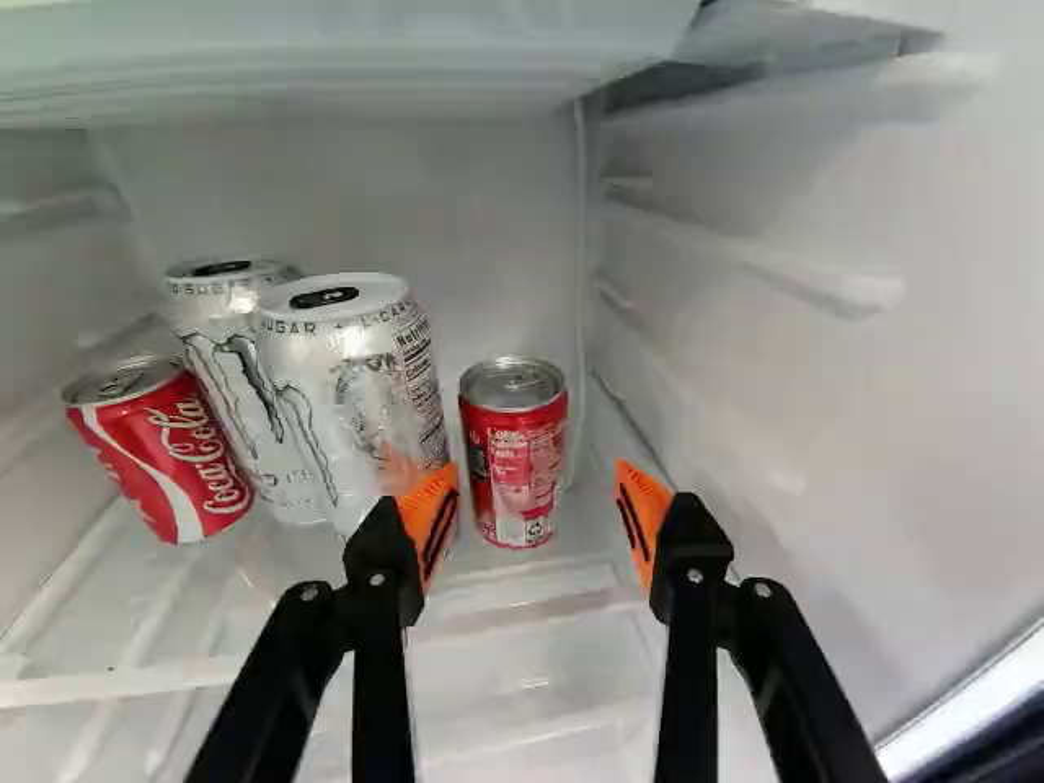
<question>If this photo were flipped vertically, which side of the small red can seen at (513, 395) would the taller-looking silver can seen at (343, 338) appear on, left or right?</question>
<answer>left</answer>
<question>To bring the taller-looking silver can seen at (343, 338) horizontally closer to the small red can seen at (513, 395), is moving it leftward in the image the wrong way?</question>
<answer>yes</answer>
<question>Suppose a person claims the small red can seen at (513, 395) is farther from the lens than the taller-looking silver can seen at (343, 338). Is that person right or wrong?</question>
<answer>right</answer>
